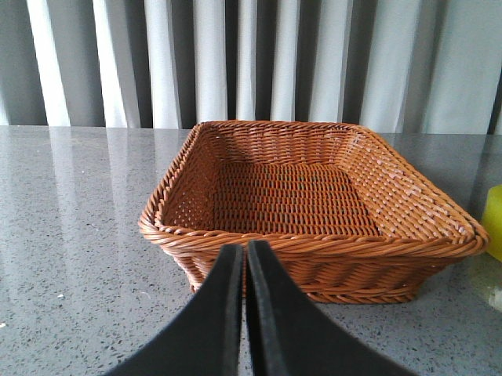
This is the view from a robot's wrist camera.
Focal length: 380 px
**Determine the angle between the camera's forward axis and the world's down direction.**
67°

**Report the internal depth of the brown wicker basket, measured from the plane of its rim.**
6.0 cm

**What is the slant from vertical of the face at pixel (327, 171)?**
89°

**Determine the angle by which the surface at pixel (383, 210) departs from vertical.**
27°

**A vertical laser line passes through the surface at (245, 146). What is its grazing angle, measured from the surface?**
16°

